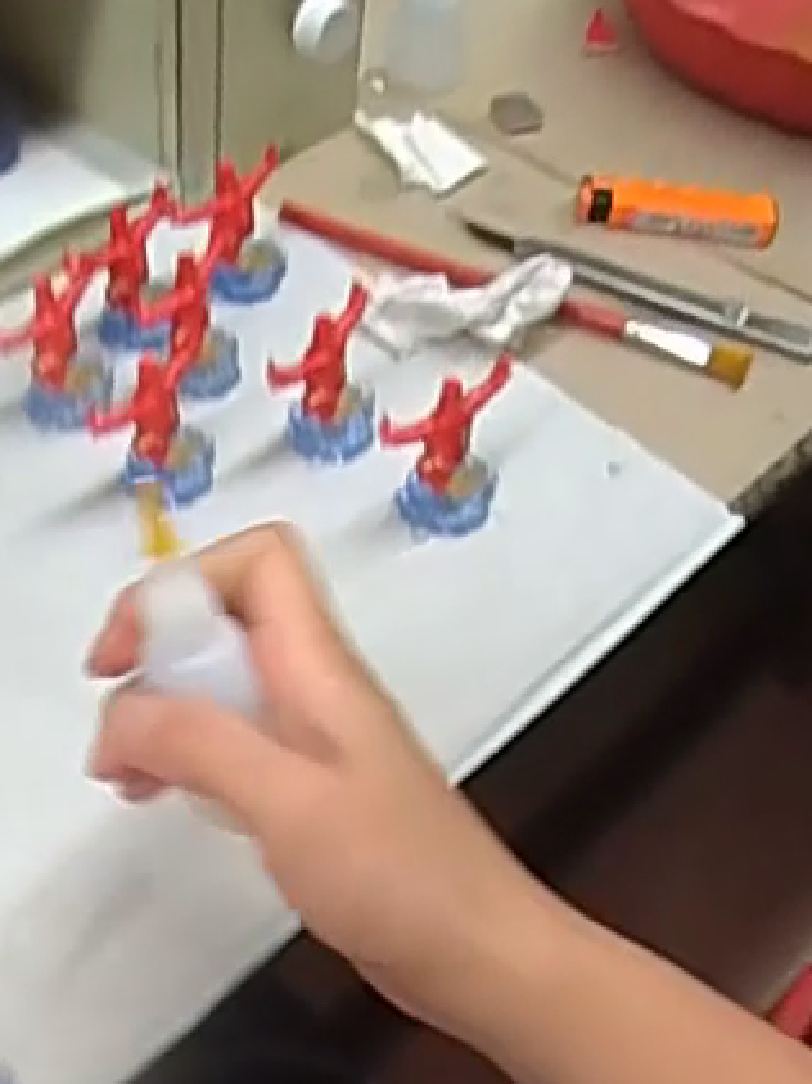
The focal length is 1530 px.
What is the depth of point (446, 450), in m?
0.49
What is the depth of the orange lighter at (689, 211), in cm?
63.3
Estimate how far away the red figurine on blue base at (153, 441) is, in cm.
50.7
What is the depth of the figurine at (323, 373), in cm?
52.9
